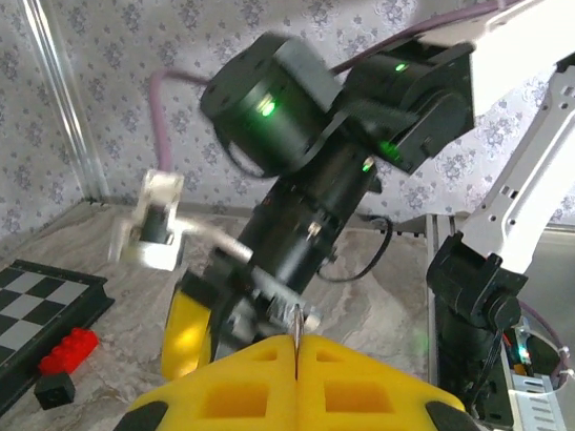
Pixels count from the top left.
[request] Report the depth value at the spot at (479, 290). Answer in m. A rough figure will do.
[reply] 0.40
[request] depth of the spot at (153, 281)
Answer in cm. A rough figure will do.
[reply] 65
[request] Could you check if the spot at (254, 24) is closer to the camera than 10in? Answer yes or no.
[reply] no
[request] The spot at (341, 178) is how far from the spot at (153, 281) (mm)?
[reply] 471
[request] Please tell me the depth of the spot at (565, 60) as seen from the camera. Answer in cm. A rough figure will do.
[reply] 38
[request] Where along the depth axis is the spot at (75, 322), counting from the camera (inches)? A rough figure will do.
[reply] 21
